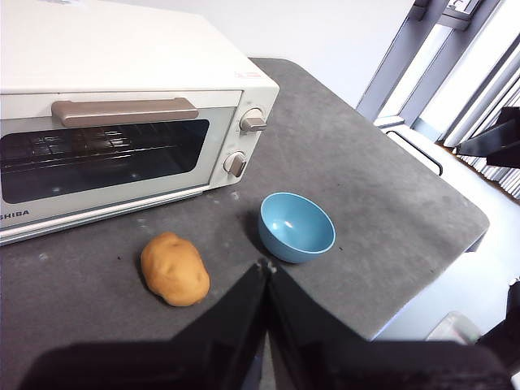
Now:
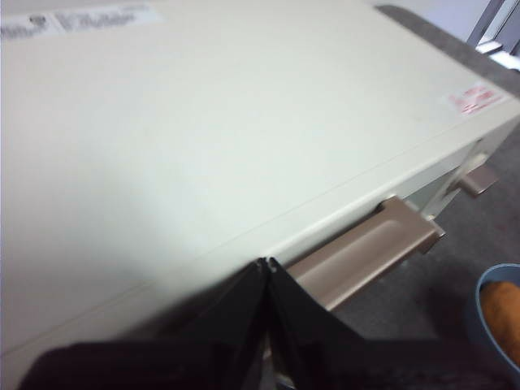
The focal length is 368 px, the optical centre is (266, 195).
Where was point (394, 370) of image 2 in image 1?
on the gripper
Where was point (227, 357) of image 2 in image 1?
on the gripper
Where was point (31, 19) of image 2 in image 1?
out of view
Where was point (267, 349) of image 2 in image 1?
on the gripper
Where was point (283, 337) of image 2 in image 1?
on the gripper
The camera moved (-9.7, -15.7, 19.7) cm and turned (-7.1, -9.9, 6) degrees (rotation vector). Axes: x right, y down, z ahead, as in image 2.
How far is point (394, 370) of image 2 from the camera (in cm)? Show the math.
Same point in image 1: it moves with the camera, so can't triangulate
Depth ≈ 5.2 cm
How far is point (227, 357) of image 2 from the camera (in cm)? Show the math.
Same point in image 1: it moves with the camera, so can't triangulate
Depth ≈ 6.8 cm
